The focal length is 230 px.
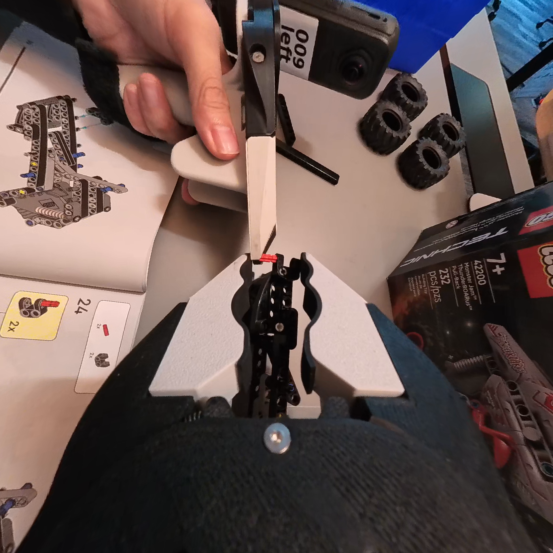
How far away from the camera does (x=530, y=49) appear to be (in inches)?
99.43

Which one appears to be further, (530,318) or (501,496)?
(530,318)

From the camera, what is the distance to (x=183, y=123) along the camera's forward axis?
155 mm

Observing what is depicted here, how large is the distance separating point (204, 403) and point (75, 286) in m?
0.14

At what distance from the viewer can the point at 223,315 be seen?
0.09 m

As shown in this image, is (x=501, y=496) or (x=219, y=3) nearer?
(x=501, y=496)

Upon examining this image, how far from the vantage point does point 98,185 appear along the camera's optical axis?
6.21 inches

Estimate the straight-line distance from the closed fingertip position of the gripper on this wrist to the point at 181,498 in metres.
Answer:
0.12

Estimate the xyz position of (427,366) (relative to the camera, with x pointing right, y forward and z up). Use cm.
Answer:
(4.5, 6.9, -2.7)

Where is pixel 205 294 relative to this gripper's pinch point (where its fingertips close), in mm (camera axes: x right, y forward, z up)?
(-30, -54, -22)

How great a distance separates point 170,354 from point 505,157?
0.55m

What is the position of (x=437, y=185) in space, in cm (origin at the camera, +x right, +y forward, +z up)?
(21.0, 30.1, 11.8)

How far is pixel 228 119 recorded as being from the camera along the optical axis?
0.13m

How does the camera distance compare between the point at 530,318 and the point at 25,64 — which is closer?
the point at 530,318

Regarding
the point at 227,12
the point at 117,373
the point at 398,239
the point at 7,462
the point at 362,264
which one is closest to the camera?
the point at 117,373

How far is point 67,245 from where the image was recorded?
140 millimetres

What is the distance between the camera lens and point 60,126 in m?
0.16

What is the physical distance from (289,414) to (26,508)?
14.9 cm

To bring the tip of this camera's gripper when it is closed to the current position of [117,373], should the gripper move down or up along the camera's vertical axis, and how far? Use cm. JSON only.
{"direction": "down", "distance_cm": 4.2}

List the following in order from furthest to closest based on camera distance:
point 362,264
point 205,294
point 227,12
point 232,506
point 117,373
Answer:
1. point 362,264
2. point 227,12
3. point 205,294
4. point 117,373
5. point 232,506

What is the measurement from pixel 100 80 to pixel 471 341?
0.29 m

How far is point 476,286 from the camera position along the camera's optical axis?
0.528ft

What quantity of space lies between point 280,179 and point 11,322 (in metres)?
0.21

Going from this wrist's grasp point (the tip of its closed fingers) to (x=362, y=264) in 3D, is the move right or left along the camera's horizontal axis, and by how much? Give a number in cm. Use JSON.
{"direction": "right", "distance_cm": 8.6}

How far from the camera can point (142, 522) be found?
3.9cm

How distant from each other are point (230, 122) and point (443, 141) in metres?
0.29

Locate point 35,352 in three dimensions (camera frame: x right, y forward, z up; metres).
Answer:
(-0.138, 0.133, -0.044)
